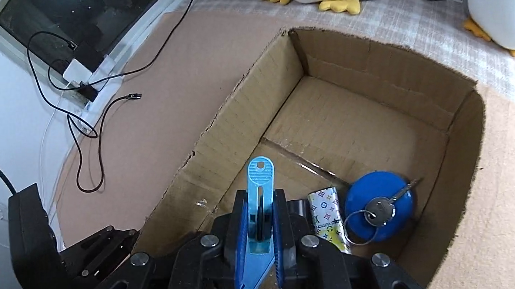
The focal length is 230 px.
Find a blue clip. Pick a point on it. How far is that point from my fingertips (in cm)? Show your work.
Where the fingertips would meet: at (261, 200), depth ≈ 12.9 cm
Blue clip: at (259, 234), depth ≈ 10.5 cm
Forward = object depth − fingertip depth = 10.5 − 12.9 = -2.4 cm
Right of the fingertips ≈ -0.1 cm
Down from the fingertips ≈ 1.1 cm
Distance = √(forward² + right² + down²) = √((-2.4)² + (-0.1)² + 1.1²) = 2.6 cm
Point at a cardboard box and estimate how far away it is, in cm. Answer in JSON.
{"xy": [335, 107], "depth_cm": 19.4}
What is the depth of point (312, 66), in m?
0.21
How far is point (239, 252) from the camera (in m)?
0.07
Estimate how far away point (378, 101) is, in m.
0.18
